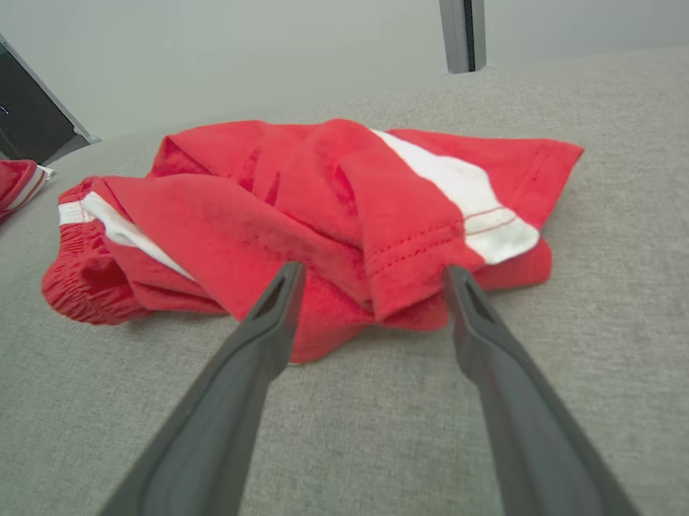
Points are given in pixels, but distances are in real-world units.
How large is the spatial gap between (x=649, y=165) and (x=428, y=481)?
0.186 meters

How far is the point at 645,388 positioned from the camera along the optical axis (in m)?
0.108

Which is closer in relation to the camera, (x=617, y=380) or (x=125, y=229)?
(x=617, y=380)

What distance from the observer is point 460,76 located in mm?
312

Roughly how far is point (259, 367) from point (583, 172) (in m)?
0.188

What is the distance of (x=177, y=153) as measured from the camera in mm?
214

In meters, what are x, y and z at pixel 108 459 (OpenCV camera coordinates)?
(-0.107, 0.092, 0.167)

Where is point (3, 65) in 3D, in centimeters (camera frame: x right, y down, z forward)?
(-139.5, -78.9, 147.9)

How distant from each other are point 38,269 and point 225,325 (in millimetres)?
216

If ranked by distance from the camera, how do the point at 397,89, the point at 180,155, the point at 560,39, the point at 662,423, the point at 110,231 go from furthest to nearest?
the point at 560,39 > the point at 397,89 > the point at 180,155 > the point at 110,231 > the point at 662,423

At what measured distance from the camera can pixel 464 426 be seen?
0.122m

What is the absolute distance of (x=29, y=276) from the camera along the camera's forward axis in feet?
0.972

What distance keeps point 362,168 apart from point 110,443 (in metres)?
0.172

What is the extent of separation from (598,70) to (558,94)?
0.051 m

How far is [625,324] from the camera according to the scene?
0.400 feet

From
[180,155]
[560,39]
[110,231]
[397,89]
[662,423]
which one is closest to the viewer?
[662,423]

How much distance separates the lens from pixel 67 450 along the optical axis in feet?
0.585

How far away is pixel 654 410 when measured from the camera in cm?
10.4

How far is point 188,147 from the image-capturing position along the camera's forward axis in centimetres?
20.6

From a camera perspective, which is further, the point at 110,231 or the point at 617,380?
the point at 110,231

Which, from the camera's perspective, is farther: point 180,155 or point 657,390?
point 180,155

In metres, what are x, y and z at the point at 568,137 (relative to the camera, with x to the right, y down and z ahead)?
(0.133, -0.072, 0.196)

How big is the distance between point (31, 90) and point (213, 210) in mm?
2042
